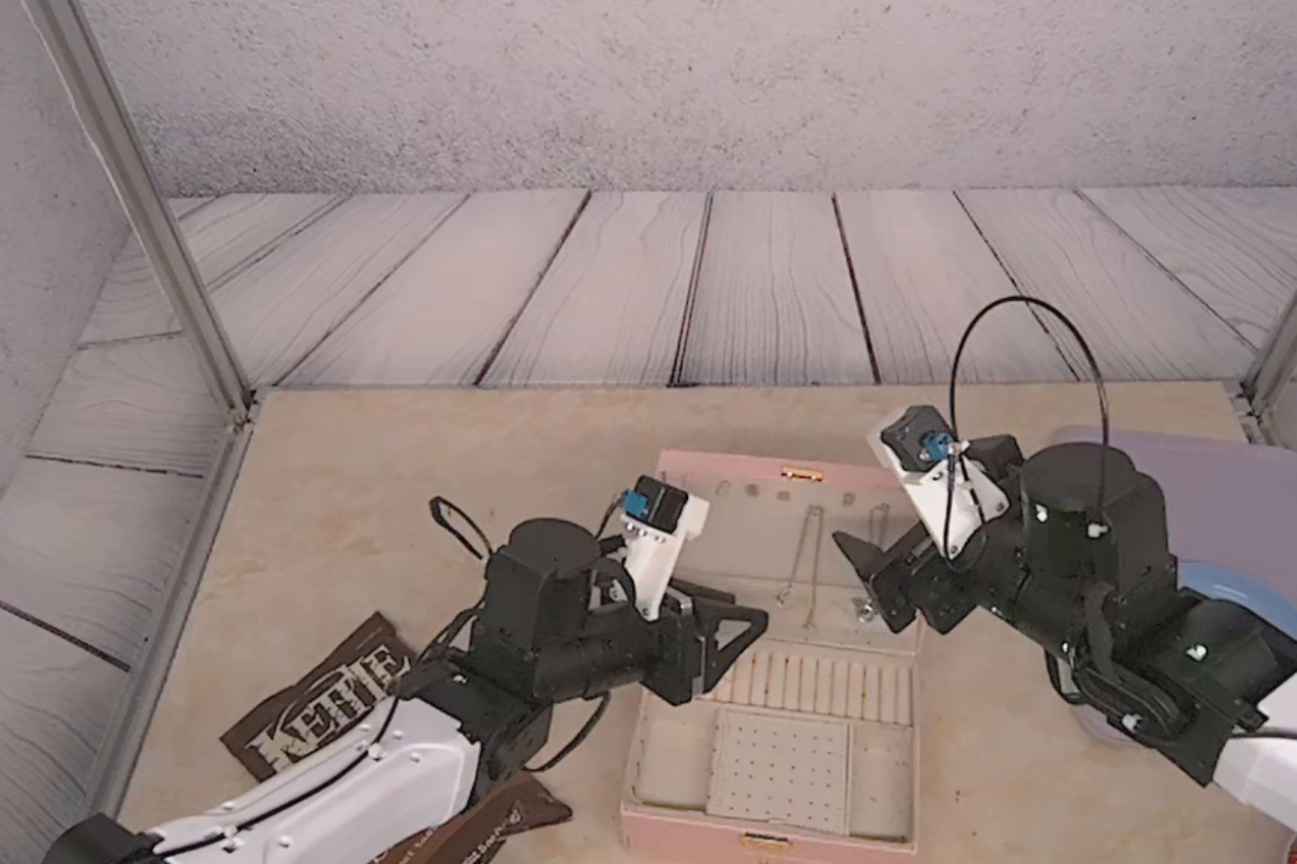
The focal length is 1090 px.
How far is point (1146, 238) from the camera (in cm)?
111.9
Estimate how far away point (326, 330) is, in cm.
121.1
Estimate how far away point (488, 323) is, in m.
1.205
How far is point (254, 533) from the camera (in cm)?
111.9
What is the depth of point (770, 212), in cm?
109.8
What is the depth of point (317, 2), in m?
0.934
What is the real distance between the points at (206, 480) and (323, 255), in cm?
29.4
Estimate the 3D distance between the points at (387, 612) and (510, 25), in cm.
55.1
